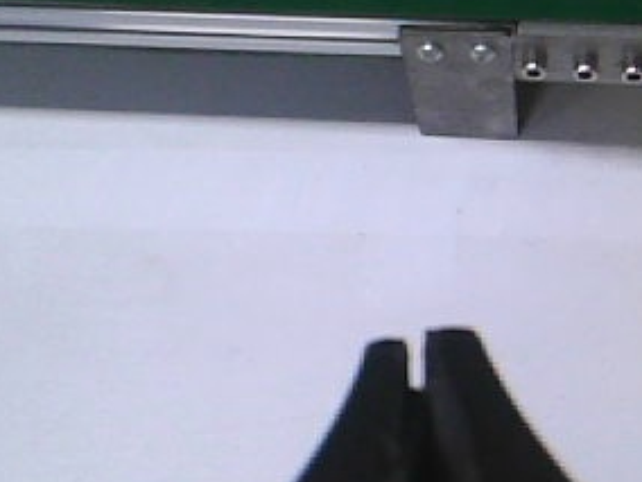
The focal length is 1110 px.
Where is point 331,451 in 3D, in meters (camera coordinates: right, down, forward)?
(0.001, 0.017, 0.091)

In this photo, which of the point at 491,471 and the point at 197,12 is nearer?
the point at 491,471

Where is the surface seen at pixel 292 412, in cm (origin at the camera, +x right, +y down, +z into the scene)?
(-0.8, 5.2, 35.3)

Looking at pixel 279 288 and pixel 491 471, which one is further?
pixel 279 288

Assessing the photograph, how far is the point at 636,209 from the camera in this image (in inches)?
13.96

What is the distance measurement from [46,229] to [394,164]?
0.121 meters

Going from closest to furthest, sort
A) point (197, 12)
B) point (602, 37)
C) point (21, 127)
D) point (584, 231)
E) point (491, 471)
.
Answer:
1. point (491, 471)
2. point (602, 37)
3. point (197, 12)
4. point (584, 231)
5. point (21, 127)

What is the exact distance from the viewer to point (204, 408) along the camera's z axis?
0.359 meters

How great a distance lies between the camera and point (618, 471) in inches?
12.96

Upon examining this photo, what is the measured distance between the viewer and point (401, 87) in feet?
1.256

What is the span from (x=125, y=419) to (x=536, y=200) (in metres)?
0.147

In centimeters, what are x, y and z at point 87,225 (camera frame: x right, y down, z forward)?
(-7.9, -0.6, 38.8)

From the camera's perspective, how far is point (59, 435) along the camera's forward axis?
1.197 feet

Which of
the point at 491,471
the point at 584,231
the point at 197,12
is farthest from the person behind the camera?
the point at 584,231

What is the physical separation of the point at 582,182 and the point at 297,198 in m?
0.095

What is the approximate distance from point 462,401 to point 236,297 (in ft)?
0.899

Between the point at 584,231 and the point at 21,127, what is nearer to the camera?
the point at 584,231

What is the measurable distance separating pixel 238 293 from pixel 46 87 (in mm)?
111

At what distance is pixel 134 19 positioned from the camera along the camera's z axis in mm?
332

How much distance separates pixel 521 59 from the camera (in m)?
0.315

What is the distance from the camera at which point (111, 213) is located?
388 millimetres

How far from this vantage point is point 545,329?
0.347 m

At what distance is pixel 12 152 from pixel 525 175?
0.181 m
